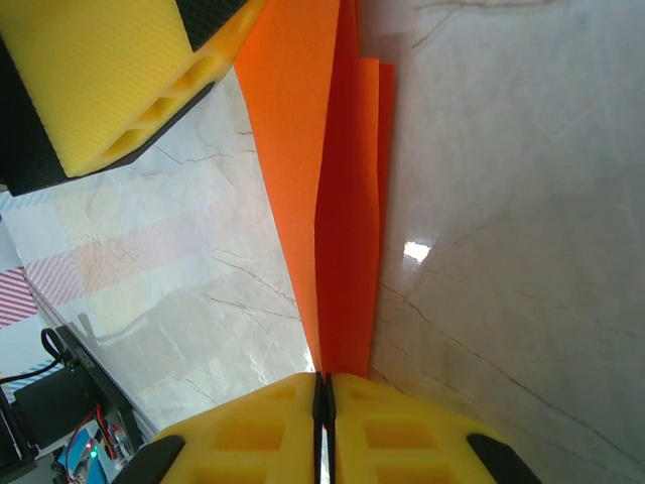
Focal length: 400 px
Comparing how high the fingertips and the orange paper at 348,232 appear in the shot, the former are lower.
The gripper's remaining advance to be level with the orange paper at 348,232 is 0.005m.
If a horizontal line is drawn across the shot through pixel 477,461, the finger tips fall above it.
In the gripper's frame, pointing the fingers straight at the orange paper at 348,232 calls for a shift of 0.005m to the right and 0.039m up.
